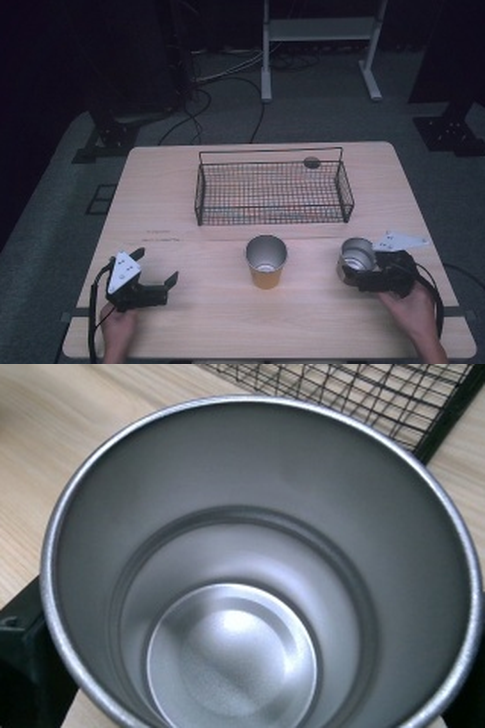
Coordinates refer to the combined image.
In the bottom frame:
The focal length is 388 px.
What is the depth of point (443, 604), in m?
0.072
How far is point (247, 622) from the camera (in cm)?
12.6
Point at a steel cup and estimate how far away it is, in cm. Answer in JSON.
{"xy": [231, 659], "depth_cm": 11.8}
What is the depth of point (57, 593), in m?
0.066
